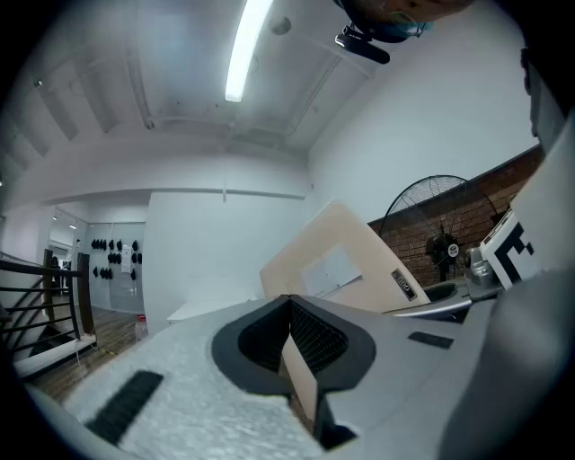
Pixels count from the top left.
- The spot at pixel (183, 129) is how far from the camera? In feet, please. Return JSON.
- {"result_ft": 5.2}
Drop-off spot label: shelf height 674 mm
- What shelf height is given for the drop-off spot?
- The shelf height given is 674 mm.
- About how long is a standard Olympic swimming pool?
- A standard Olympic swimming pool is 50 metres long.
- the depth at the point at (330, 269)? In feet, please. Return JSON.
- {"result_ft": 0.6}
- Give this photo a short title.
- Gripper view of a white-walled room
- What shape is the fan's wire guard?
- Round
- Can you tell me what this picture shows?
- A wide-angle view from a gripper shows a white-walled indoor space with a black fan, a pale panel, a brick-patterned wall section and a dark railing on the left.
